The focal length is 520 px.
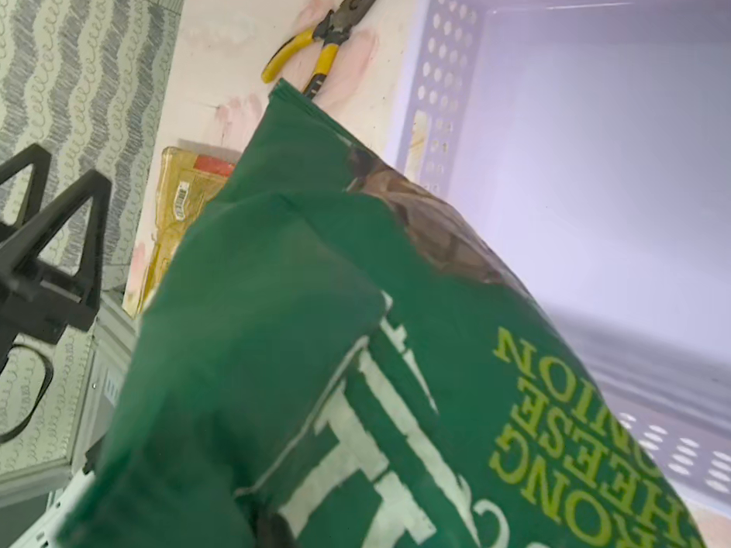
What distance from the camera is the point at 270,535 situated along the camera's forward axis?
0.268ft

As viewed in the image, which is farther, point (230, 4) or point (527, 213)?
point (230, 4)

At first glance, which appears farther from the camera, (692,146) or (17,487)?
(17,487)

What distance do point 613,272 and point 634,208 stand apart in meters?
0.039

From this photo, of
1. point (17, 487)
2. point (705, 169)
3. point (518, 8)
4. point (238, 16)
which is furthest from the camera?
point (17, 487)

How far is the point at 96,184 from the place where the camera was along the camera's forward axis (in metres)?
0.284

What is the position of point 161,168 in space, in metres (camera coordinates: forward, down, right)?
(0.605, -0.123, -0.254)

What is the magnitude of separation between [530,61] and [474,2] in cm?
5.6

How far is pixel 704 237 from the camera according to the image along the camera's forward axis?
35.5 centimetres

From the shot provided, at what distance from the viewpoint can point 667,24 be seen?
359mm

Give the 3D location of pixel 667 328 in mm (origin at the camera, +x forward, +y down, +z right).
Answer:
(365, 29, 175)

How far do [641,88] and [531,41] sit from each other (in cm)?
7.7

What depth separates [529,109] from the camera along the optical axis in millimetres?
400

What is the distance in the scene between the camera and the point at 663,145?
36.2 centimetres

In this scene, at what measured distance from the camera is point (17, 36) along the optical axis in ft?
1.656

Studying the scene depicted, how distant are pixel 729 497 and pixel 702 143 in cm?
18.1

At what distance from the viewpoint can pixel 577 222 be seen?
388 millimetres

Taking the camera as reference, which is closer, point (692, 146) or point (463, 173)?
point (692, 146)

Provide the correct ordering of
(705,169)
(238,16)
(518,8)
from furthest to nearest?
(238,16) → (518,8) → (705,169)

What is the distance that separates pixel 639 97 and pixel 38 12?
58.3 cm

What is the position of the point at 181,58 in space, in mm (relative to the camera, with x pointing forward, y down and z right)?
(618, -257, -234)

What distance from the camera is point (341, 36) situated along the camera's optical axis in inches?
18.65

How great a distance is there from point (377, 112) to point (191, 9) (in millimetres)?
313
